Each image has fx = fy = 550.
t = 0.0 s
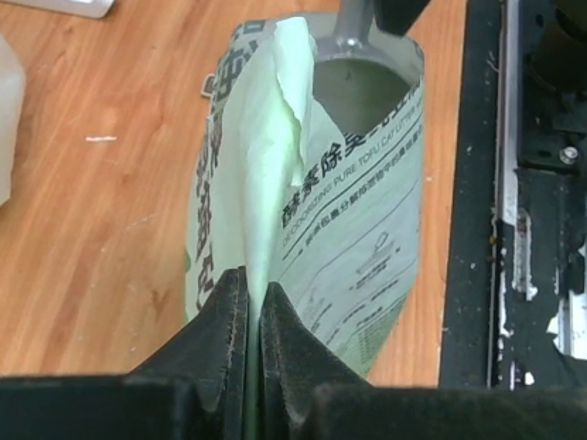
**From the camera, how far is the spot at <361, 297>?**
22.7 cm

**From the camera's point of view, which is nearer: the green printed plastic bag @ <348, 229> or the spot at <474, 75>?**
the green printed plastic bag @ <348, 229>

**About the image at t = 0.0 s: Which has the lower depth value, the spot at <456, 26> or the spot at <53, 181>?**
the spot at <53, 181>

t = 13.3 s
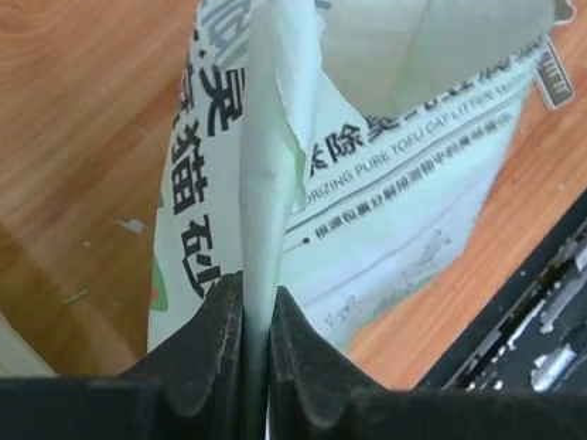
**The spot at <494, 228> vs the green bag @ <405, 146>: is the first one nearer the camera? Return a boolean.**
false

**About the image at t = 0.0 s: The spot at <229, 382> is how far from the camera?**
7.9 cm

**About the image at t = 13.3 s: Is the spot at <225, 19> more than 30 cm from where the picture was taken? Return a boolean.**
false

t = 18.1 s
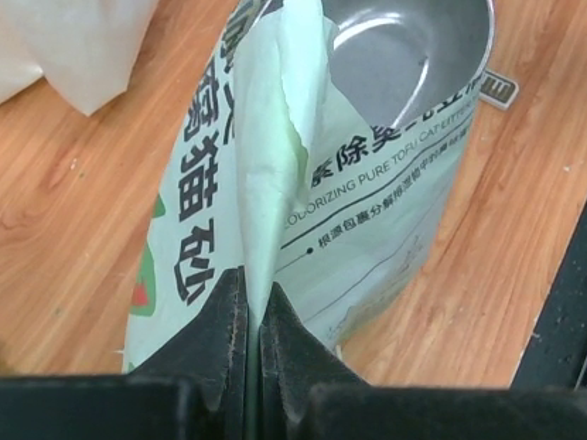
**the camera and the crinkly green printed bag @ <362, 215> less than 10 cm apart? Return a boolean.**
false

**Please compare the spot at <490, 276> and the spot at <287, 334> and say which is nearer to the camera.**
the spot at <287, 334>

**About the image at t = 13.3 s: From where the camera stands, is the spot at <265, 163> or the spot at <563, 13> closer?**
the spot at <265, 163>

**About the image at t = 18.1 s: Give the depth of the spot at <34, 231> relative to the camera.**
41.1 cm

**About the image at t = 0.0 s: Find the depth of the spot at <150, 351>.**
38.4 cm

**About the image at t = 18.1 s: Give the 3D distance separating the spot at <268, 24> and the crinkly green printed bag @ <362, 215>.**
8.1 cm

